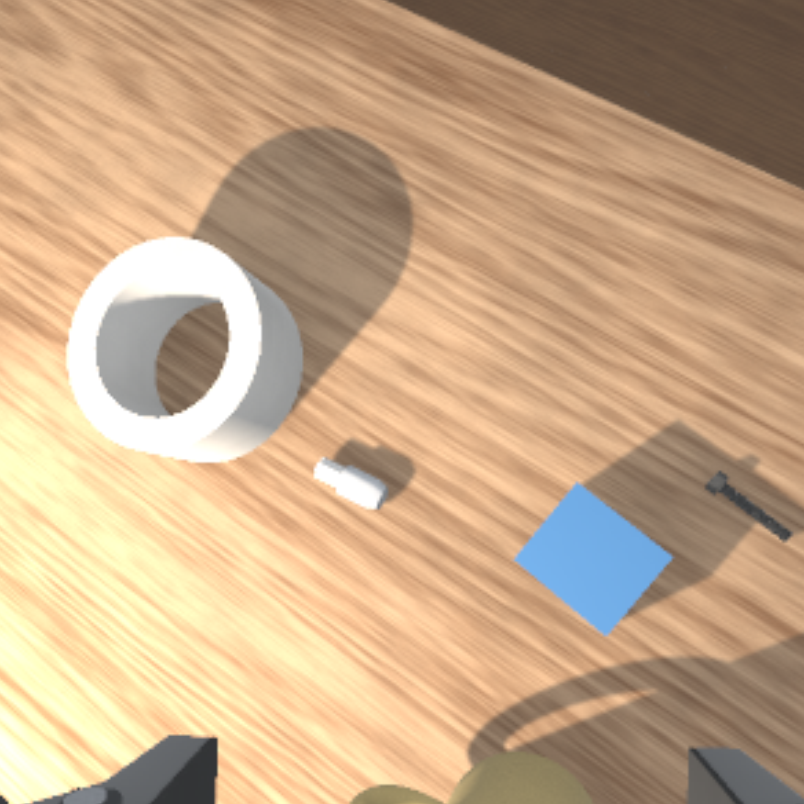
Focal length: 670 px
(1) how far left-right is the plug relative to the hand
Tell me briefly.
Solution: I'd say 51 mm to the left.
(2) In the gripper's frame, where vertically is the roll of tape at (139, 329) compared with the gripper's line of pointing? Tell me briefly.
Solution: Just 127 mm up.
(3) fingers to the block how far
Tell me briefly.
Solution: Roughly 206 mm.
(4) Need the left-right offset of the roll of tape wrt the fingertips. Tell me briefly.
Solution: Looks like 174 mm to the left.
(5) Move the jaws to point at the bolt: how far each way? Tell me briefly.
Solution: About 135 mm to the right and 33 mm up.
